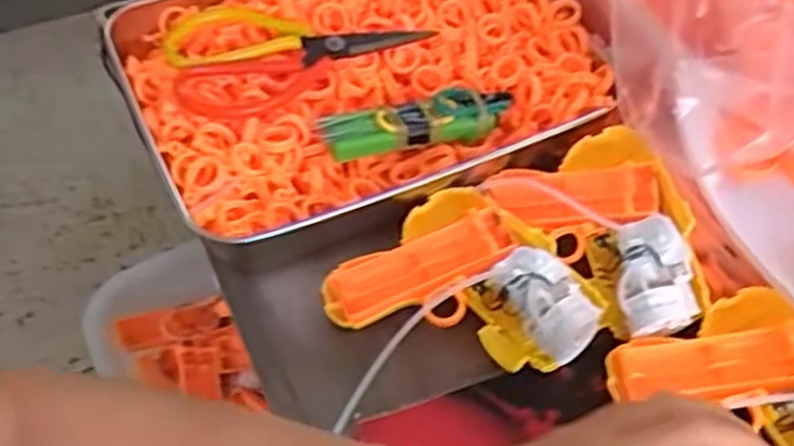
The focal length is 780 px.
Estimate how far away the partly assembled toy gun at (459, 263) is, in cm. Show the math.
Edge pixels: (330, 273), (593, 341)
Physical span: about 15.9 cm
Span in pixels = sqrt((593 - 330)^2 + (341 - 273)^2) = 272 px
Depth = focal length * physical span / span in pixels = 780 * 15.9 / 272 = 45.6 cm
